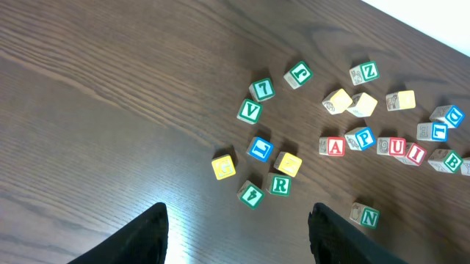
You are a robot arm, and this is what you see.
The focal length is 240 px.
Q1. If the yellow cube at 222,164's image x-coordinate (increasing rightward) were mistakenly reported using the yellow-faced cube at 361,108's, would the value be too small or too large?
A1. too large

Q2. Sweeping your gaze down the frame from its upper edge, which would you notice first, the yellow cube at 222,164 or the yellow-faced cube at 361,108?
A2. the yellow-faced cube

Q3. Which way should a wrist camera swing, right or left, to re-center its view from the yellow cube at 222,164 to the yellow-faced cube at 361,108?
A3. right

